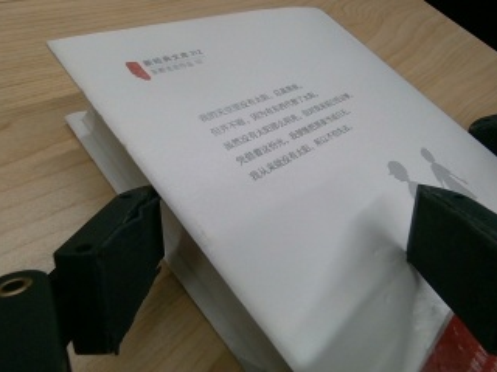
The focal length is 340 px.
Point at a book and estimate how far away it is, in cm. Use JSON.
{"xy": [252, 113], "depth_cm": 10.7}
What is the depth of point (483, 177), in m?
0.14
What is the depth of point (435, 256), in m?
0.08
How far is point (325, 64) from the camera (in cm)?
15.0
